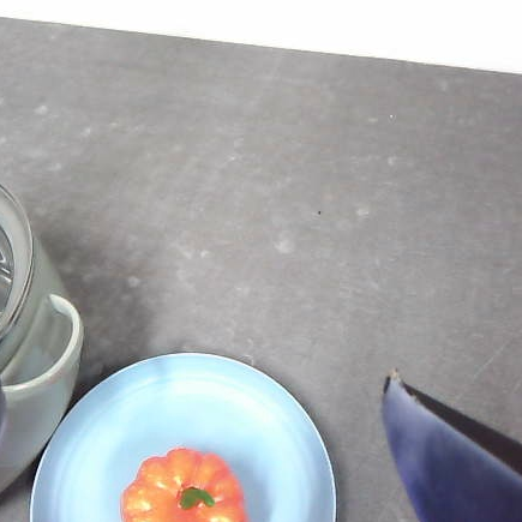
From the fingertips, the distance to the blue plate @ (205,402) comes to 28.4 centimeters.
